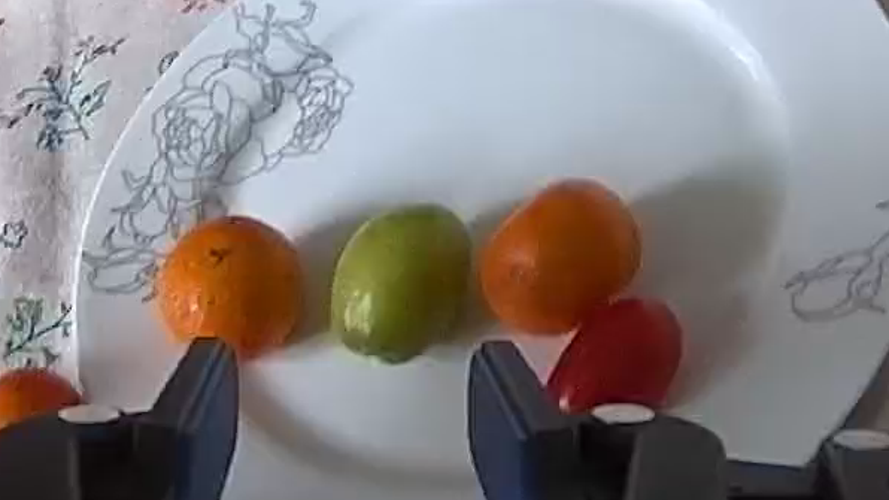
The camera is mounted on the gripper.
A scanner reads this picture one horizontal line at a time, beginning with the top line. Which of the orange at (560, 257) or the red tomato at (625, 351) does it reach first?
the orange
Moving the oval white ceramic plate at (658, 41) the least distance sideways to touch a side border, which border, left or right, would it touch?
right
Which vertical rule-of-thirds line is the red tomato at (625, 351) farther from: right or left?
left
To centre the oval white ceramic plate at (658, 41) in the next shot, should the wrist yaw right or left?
right
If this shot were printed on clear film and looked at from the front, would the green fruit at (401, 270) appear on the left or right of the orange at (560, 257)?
left
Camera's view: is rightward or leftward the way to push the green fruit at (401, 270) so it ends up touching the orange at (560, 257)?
rightward
